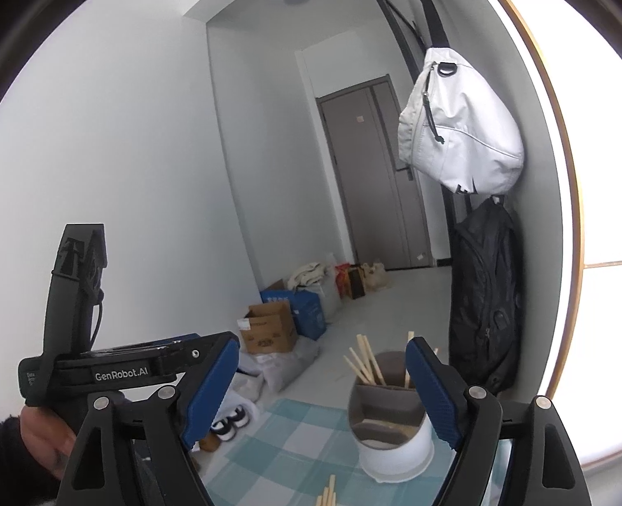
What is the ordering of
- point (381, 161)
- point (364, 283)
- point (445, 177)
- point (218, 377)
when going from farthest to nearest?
1. point (381, 161)
2. point (364, 283)
3. point (445, 177)
4. point (218, 377)

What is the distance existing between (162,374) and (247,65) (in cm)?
230.8

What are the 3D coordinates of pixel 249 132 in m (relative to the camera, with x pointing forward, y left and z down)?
(1.661, 0.450, -0.870)

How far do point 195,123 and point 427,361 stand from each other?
157.5cm

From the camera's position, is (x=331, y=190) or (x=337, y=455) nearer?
(x=337, y=455)

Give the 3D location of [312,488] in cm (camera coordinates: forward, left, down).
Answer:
(26.0, 0.4, 35.3)

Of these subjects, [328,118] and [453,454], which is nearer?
[453,454]

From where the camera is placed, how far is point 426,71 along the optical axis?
0.29m

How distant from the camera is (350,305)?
77.40 inches

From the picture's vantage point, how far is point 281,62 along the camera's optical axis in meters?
2.11

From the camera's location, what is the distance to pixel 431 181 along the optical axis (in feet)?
7.08

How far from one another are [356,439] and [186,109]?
63.57 inches

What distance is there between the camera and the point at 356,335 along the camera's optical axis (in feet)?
4.96

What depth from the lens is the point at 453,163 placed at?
36.1 centimetres

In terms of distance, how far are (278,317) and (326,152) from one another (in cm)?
196.1

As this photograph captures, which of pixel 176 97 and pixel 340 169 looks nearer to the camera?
pixel 176 97

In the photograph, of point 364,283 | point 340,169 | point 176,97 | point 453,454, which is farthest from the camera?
point 340,169

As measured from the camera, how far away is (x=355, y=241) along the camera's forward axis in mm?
2763

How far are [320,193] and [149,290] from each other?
6.072 feet

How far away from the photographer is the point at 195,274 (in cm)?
118.6

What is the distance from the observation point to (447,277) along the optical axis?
199.5 cm

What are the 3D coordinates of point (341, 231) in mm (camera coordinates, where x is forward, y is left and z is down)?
(2723, -325, -231)

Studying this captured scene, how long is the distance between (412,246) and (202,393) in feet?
8.57
